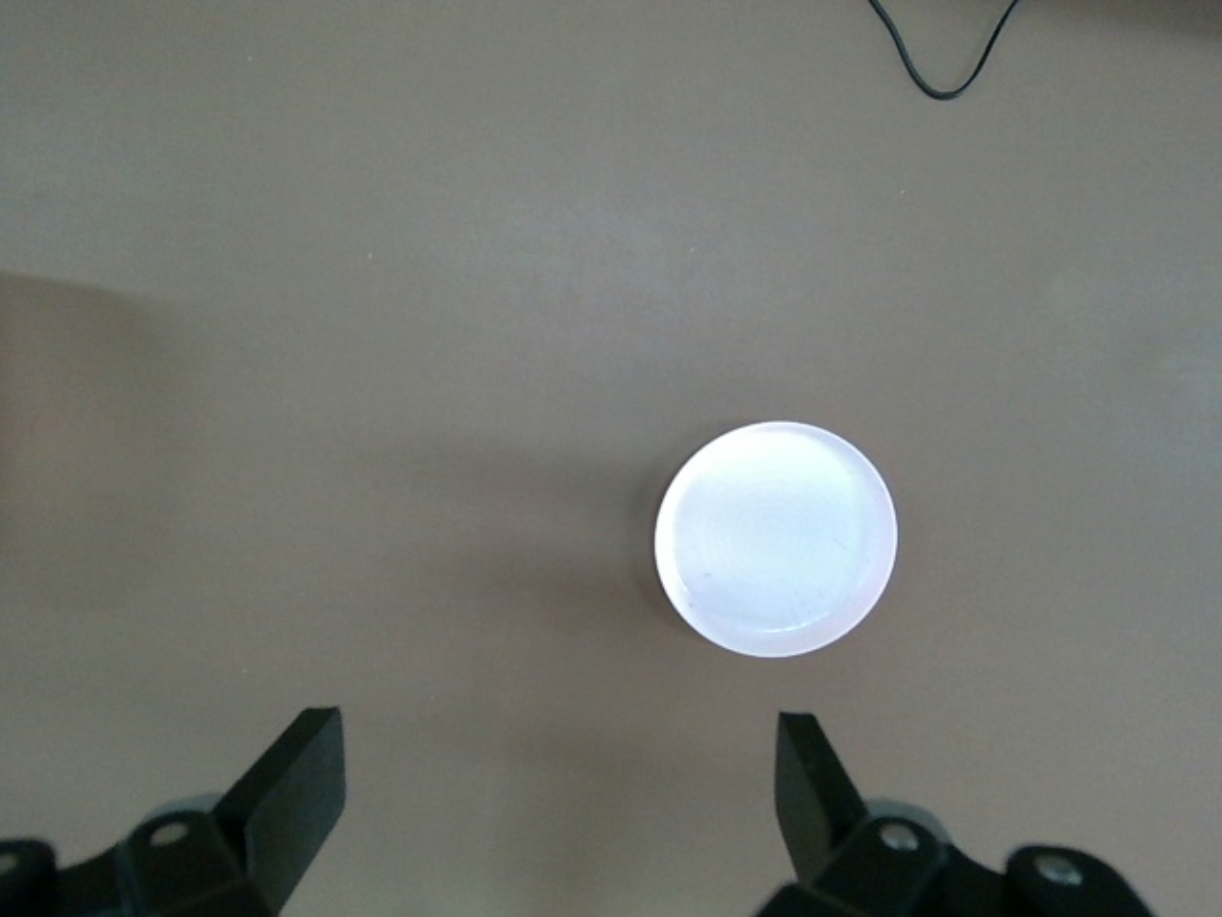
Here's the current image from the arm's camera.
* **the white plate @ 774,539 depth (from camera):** 57.7 centimetres
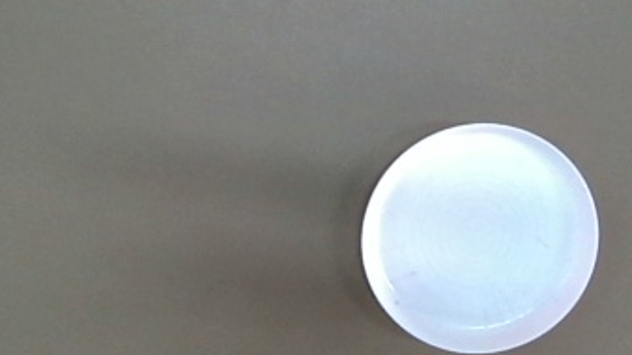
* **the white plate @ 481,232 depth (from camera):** 57.7 centimetres
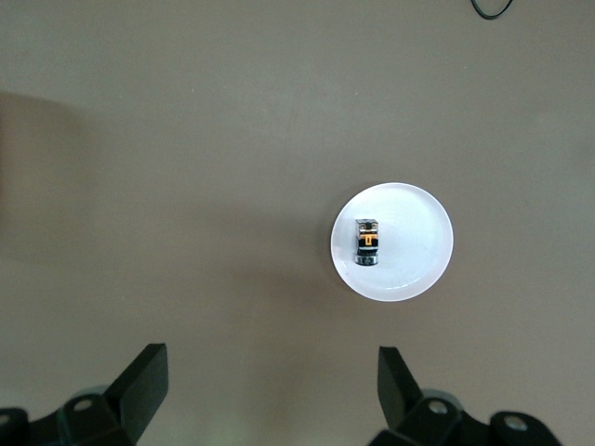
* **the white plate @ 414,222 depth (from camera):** 55.1 centimetres
